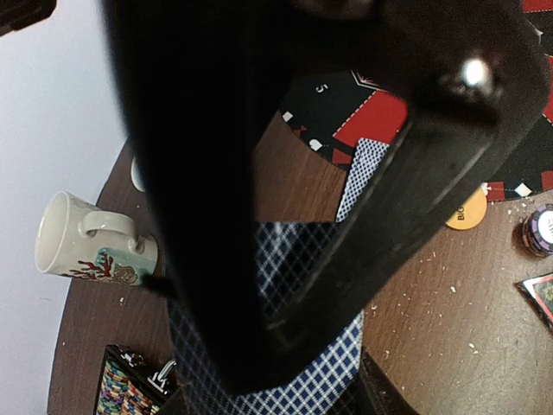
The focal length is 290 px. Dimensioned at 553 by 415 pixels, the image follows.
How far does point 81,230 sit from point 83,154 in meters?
0.27

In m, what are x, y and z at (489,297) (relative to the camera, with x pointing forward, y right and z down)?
(0.191, 0.167, 0.067)

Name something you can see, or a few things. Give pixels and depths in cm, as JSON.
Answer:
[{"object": "cream mug", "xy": [85, 247], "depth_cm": 24.4}]

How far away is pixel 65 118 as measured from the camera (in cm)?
37.3

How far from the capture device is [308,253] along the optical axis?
0.256 ft

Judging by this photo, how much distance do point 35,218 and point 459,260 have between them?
1.922ft

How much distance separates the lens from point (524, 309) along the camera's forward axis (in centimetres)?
17.5

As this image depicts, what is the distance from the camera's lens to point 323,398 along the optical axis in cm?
7.4

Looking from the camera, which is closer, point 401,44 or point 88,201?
point 401,44

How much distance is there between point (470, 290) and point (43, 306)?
632 mm

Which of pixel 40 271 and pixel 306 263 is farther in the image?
pixel 40 271

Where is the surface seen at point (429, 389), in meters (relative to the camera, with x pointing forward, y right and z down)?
(0.187, 0.117, 0.141)

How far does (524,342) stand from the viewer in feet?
0.54

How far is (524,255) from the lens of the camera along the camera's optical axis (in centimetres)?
18.7

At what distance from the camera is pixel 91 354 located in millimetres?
351

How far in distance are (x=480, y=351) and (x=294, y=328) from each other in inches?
8.74

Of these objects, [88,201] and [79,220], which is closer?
[79,220]

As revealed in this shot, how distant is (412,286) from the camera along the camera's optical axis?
222mm
